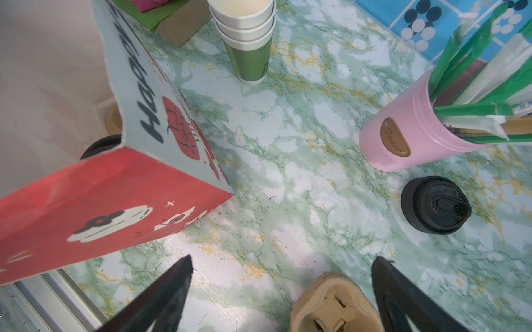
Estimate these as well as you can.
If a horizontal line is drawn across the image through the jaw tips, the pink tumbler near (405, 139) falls above it.
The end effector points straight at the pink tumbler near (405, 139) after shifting 0.170 meters to the right and 0.003 meters up.
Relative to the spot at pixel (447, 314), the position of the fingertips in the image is higher.
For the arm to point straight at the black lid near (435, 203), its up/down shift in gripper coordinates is 0.103 meters down.
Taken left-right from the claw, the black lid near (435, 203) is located 0.256 meters to the right.
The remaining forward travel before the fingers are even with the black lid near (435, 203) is 0.182 meters.
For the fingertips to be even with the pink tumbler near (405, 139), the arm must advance 0.173 meters.
